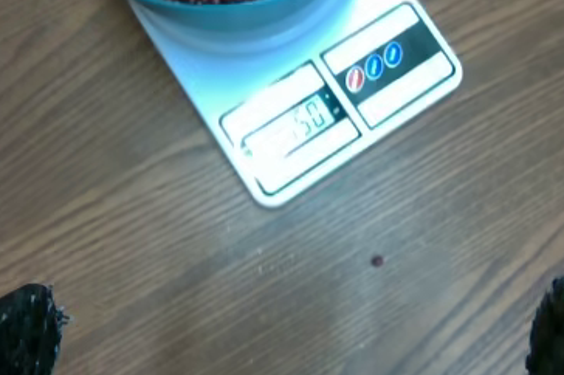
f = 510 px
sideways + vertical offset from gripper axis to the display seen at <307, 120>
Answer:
Right: 0.1 in; down: 2.1 in.
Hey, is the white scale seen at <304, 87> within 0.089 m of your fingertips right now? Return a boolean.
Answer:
False
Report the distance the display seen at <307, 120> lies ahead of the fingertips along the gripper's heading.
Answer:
8.1 in.
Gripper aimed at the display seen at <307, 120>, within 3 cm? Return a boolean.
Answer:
False
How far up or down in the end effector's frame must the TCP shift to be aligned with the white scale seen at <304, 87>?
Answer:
Down: 1.4 in.
